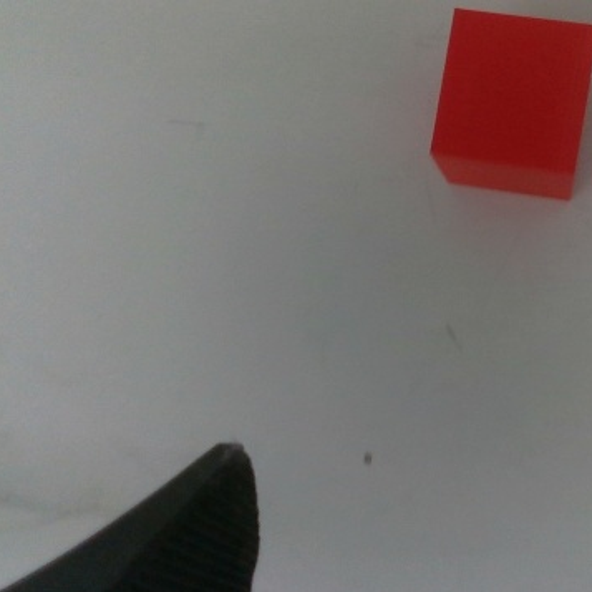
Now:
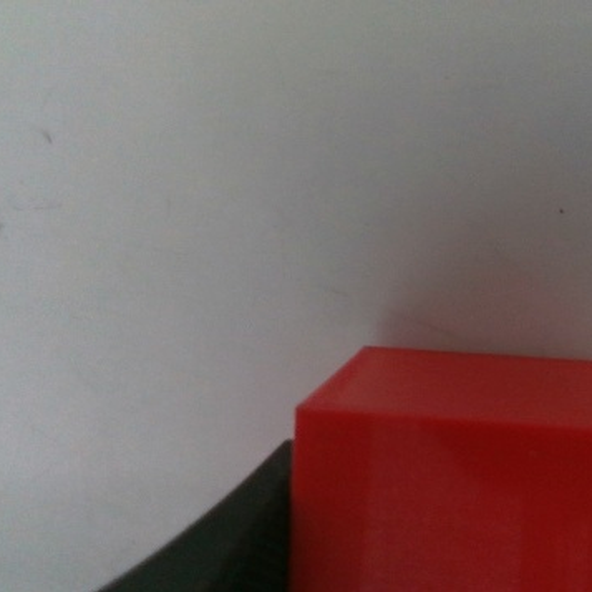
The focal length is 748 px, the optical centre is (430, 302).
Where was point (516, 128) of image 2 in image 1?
[88, 294]
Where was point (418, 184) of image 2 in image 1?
[46, 312]
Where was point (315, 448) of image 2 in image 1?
moved
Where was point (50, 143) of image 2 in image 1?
out of view
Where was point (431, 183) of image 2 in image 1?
[51, 312]
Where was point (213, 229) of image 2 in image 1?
out of view
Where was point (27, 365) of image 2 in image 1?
out of view
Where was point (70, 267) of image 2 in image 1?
out of view
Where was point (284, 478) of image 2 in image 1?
on the gripper
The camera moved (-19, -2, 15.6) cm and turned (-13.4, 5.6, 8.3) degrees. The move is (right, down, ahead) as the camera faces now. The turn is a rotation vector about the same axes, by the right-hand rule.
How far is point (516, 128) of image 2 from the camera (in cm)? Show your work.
In image 1: (88, 294)
Lens distortion: small
With the camera's turn undone = (88, 294) rotated by (13.4, -5.6, -8.3) degrees = (-25, 171)
Disparity in x = -25 − 516 = -541 px
Pixels from centre = -25 − 430 = -455 px
Depth = (focal length × move right − pixels from centre × move ahead) ÷ disparity = (748 × (-19) − (-455) × 15.6) ÷ (-541) = (-14212 − (-7098)) ÷ (-541) = -7114 ÷ (-541) = 13.1 cm
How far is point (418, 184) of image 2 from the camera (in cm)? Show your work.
In image 1: (46, 312)
Lens distortion: small
With the camera's turn undone = (46, 312) rotated by (13.4, -5.6, -8.3) degrees = (-66, 196)
Disparity in x = -66 − 418 = -484 px
Pixels from centre = -66 − 430 = -496 px
Depth = (focal length × move right − pixels from centre × move ahead) ÷ disparity = (748 × (-19) − (-496) × 15.6) ÷ (-484) = (-14212 − (-7737.6)) ÷ (-484) = -6474.4 ÷ (-484) = 13.4 cm
